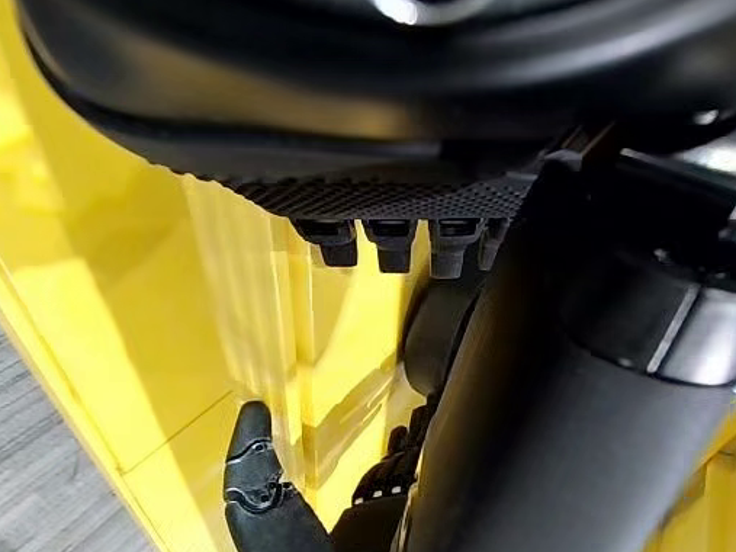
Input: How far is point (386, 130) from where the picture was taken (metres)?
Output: Approx. 0.053 metres
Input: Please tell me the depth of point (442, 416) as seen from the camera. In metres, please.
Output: Approx. 0.077 metres
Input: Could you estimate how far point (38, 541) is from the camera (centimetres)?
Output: Approx. 79.3 centimetres
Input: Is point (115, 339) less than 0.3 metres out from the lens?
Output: No
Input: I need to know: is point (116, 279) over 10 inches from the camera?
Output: Yes
